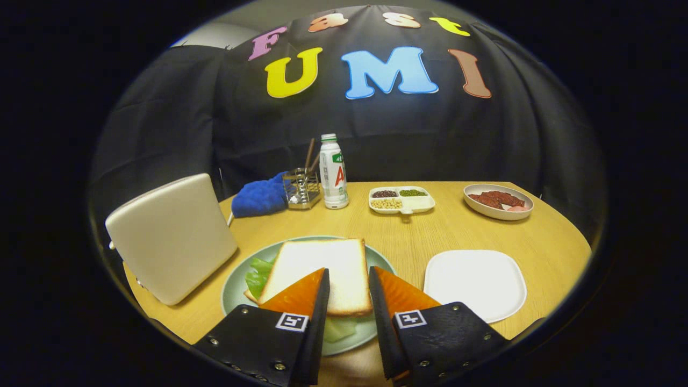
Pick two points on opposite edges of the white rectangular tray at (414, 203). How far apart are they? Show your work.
Physical size: about 16.8 cm
Edges: (368, 200), (434, 200)
Apparent size = 434 - 368 = 66 px
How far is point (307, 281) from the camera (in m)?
0.12
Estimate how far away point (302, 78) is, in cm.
56.6
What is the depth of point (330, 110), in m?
0.60
